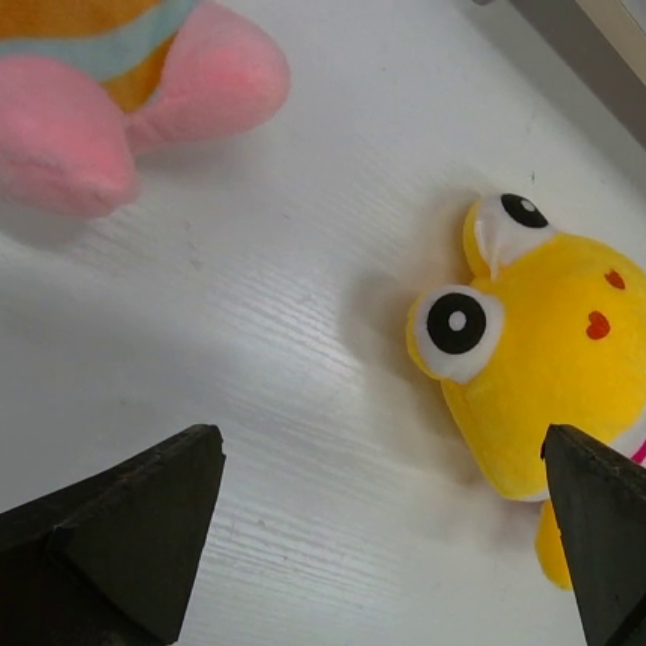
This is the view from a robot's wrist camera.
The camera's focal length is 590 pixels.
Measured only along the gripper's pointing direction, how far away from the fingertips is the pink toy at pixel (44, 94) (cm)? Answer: 3.9
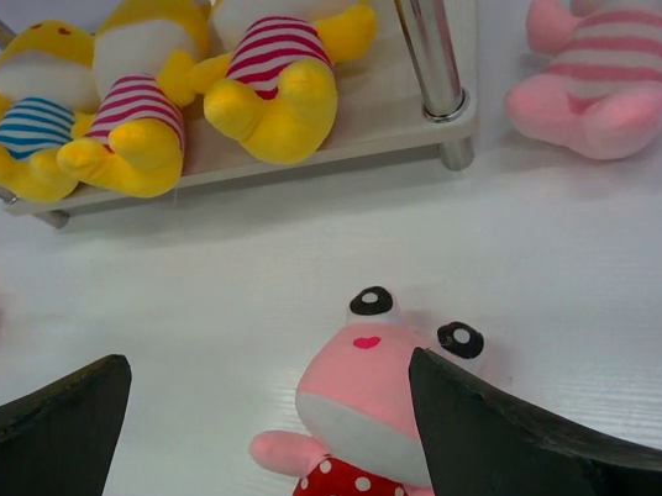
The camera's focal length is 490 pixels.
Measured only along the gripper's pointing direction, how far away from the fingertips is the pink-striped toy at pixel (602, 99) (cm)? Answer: 19.2
